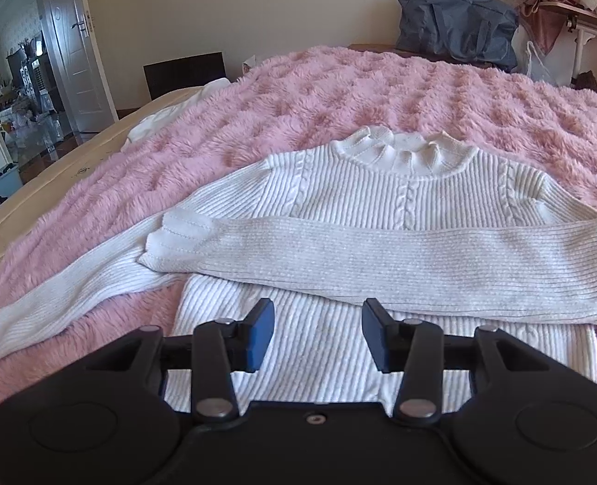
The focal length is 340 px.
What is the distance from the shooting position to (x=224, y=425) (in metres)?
0.054

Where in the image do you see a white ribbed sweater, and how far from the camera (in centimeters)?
(389,188), 32.4 centimeters

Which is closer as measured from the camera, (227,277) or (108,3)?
(227,277)

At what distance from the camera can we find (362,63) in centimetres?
67.7

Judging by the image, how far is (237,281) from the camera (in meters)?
0.262

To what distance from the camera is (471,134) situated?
0.384m

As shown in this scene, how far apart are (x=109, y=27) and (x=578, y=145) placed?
2804 millimetres

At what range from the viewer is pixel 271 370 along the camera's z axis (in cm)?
20.4

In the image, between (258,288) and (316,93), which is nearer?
(258,288)

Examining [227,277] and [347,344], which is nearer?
[347,344]

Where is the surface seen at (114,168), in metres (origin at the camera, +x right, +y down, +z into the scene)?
(-0.265, -0.102, 0.435)

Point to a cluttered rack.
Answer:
(592,8)

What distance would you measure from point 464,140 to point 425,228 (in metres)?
0.183

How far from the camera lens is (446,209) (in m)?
0.293

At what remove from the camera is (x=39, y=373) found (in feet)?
0.660

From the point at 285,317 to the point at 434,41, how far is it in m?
1.347

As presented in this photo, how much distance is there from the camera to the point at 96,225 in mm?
341

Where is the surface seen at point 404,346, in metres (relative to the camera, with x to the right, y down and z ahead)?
(0.030, 0.030, 0.093)

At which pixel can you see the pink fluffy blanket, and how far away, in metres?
[430, 96], 0.506 metres

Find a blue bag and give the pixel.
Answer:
(458,27)

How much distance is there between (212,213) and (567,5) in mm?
1368
